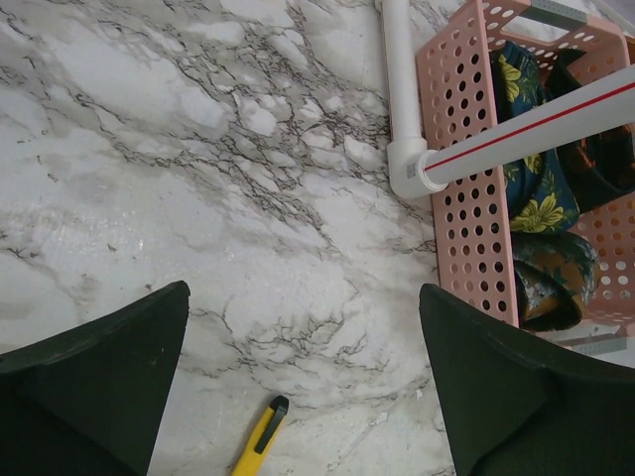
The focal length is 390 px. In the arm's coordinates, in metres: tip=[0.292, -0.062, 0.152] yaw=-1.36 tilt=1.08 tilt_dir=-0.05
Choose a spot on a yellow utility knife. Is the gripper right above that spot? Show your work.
Yellow utility knife: pixel (265, 431)
Going straight down, the gripper lands at: (225, 295)
Error right in the picture ~ 0.028 m
Error up in the picture ~ -0.093 m
Picture right, in the arm's axes = (cos(yaw), sin(yaw)) = (cos(-1.36), sin(-1.36)) = (0.209, -0.978)
Picture up, in the arm's axes = (-sin(yaw), cos(yaw)) = (0.978, 0.209)
Move = error right * picture right + error up * picture up = 0.028 * (0.209, -0.978) + (-0.093) * (0.978, 0.209) = (-0.085, -0.047) m
Target = tip + move = (0.292, -0.062) + (-0.085, -0.047) = (0.207, -0.109) m
Length of the move = sqrt((-0.085)**2 + (-0.047)**2) = 0.097 m
Lined up (within 0.02 m)? 0.097 >= 0.02, so no
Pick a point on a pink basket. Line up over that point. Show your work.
Pink basket: pixel (452, 63)
Going straight down, the gripper lands at: (225, 295)
Error right in the picture ~ 0.170 m
Error up in the picture ~ 0.191 m
Picture right, in the arm's axes = (cos(yaw), sin(yaw)) = (cos(-1.36), sin(-1.36)) = (0.209, -0.978)
Picture up, in the arm's axes = (-sin(yaw), cos(yaw)) = (0.978, 0.209)
Move = error right * picture right + error up * picture up = 0.170 * (0.209, -0.978) + 0.191 * (0.978, 0.209) = (0.222, -0.126) m
Target = tip + move = (0.292, -0.062) + (0.222, -0.126) = (0.514, -0.188) m
Length of the move = sqrt(0.222**2 + (-0.126)**2) = 0.255 m
Lined up before moving (within 0.02 m)? 0.255 >= 0.02, so no
